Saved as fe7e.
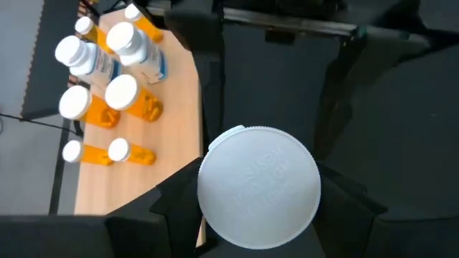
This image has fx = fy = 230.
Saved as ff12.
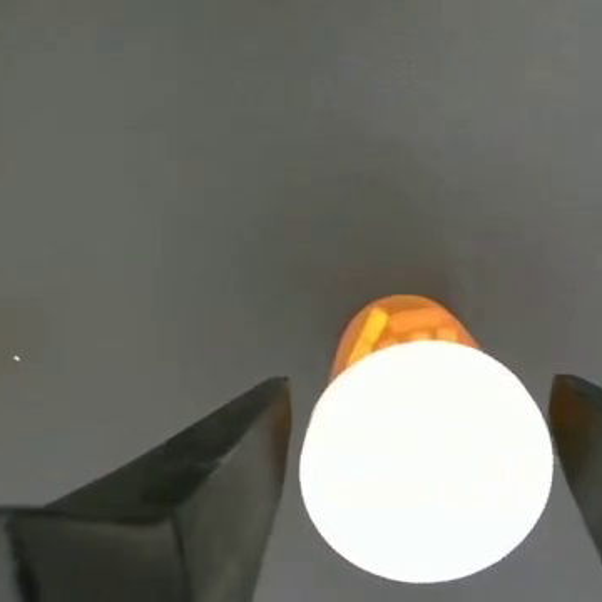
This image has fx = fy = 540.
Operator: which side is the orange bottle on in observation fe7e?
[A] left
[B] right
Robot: [A]
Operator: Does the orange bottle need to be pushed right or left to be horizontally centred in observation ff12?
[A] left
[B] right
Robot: [A]
